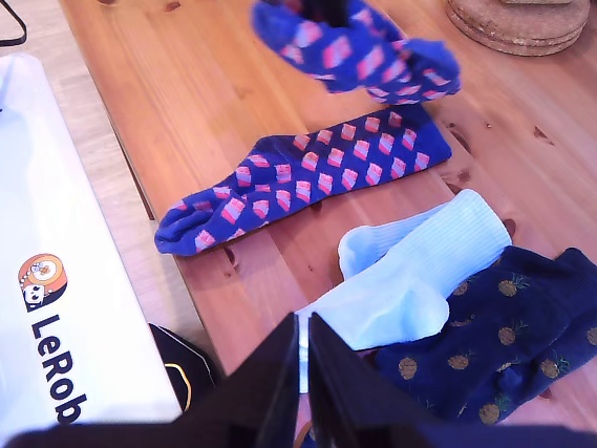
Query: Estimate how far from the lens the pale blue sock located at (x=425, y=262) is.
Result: Approximately 16.0 inches
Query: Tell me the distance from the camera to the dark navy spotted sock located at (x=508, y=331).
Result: Approximately 15.2 inches
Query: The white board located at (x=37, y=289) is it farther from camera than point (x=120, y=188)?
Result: No
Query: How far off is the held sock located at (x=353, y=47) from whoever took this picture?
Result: Approximately 13.2 inches
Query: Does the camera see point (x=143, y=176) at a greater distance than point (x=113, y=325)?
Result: Yes
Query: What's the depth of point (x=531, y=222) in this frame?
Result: Approximately 18.3 inches
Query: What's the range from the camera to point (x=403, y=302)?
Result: Approximately 14.3 inches
